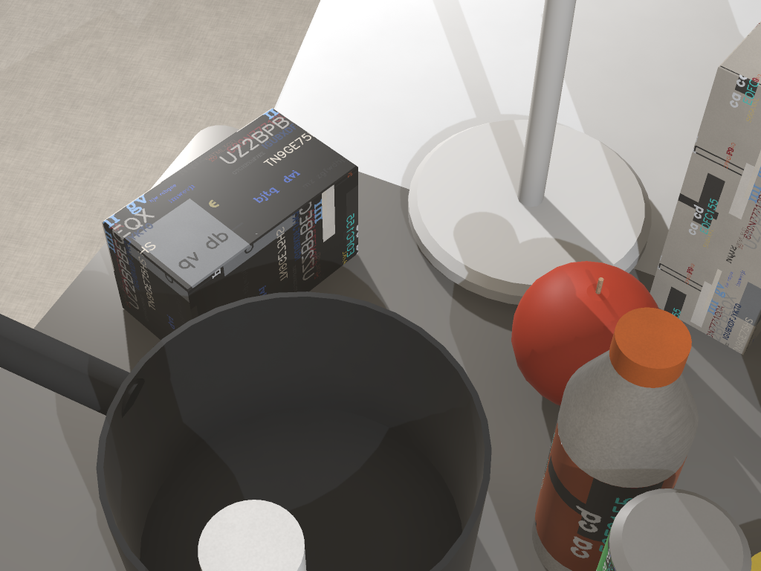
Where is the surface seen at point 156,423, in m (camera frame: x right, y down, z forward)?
(-0.108, 0.066, 0.574)

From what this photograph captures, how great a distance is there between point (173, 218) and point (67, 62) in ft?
4.457

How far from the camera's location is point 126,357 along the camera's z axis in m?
0.660

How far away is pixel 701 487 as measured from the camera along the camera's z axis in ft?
2.013

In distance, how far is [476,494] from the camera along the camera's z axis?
536 mm

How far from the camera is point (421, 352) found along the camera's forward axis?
1.848 feet

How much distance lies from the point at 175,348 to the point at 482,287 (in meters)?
0.199

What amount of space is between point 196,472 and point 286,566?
0.941 ft

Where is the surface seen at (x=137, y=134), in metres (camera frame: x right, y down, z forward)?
(-0.364, -0.227, 1.787)

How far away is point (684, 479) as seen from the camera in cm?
61.7

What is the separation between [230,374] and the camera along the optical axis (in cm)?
59.9

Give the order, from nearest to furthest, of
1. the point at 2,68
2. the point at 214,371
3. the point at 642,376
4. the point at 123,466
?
1. the point at 642,376
2. the point at 123,466
3. the point at 214,371
4. the point at 2,68

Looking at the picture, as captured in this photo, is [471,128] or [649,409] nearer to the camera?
[649,409]

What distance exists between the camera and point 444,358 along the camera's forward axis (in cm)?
54.9

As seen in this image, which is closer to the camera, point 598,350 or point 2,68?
point 598,350

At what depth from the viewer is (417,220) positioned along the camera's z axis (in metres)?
0.708

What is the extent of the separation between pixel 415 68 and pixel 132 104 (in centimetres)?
109.4
